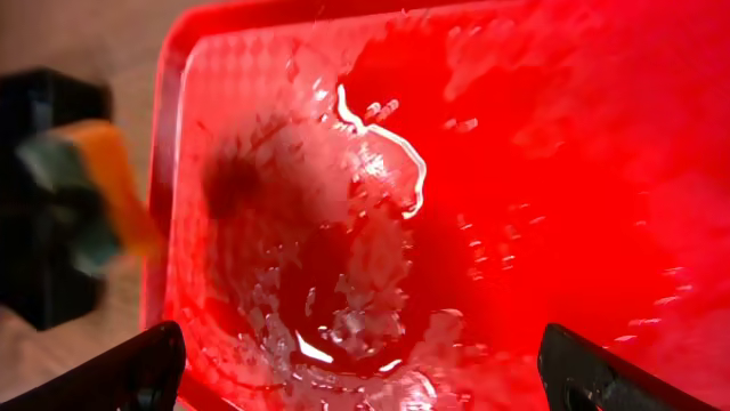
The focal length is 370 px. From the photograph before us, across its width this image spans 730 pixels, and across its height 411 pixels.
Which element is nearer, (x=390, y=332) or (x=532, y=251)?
(x=532, y=251)

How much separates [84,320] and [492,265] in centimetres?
45.4

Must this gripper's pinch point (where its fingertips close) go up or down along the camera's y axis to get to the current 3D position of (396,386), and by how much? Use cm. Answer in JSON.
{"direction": "down", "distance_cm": 6.4}

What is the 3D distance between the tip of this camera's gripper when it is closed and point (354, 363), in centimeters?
13.4

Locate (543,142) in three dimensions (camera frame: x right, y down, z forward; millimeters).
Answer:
(79, -27, 160)

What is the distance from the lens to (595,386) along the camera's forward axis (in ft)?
0.24

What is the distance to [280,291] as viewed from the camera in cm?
24.5

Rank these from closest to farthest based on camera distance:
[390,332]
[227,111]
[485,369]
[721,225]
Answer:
[721,225], [485,369], [390,332], [227,111]

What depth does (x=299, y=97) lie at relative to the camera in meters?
0.23

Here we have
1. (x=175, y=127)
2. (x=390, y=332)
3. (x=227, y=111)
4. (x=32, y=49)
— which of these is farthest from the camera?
(x=32, y=49)

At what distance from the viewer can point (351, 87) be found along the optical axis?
0.21 m

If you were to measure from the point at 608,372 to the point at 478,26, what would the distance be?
0.15 metres

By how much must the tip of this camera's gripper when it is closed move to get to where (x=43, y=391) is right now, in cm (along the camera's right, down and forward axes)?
(-5.1, -0.5, -3.5)

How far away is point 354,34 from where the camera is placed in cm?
20.9

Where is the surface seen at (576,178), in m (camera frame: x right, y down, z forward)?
(0.089, -0.011, 0.153)

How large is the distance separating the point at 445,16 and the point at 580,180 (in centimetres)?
10.0

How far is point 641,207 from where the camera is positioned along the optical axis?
0.14m

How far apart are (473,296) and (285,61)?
18.1 centimetres

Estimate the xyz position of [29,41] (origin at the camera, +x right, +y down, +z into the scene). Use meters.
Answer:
(-0.441, -0.215, 0.487)

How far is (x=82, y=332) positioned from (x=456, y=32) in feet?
1.60

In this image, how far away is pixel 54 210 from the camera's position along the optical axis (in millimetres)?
204

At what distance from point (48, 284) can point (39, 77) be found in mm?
212

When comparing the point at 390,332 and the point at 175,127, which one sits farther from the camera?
the point at 175,127

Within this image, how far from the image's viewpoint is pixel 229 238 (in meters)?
0.27

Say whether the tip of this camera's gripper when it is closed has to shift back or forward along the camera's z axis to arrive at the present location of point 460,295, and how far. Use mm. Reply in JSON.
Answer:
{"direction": "forward", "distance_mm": 86}

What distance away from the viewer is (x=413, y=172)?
0.632 ft
